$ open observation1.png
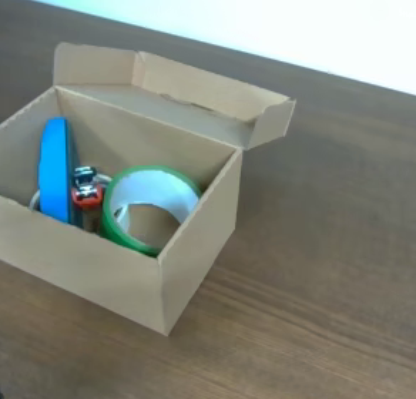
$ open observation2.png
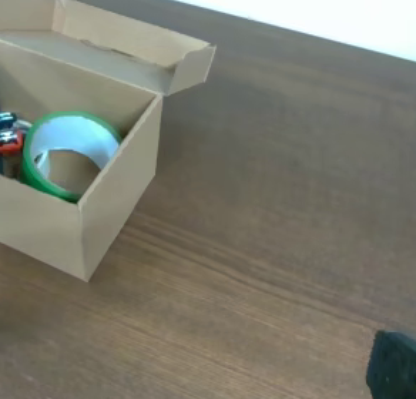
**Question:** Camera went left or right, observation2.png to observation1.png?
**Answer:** left

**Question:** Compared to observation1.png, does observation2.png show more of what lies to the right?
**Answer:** yes

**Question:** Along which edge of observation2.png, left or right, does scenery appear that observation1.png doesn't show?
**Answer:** right

